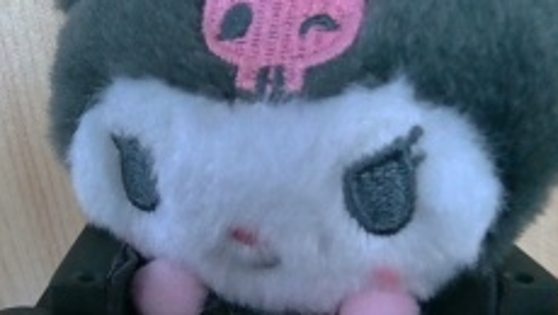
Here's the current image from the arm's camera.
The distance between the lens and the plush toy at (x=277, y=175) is 0.07 m.
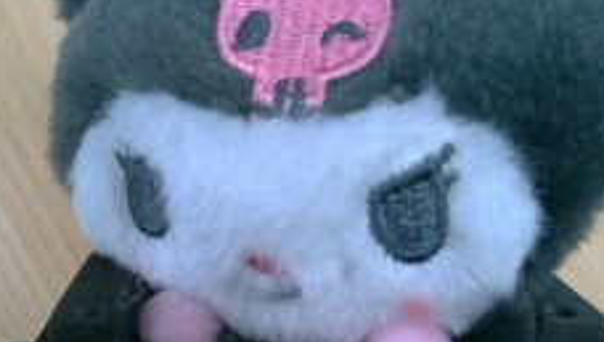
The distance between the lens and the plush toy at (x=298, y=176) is 0.07 m.
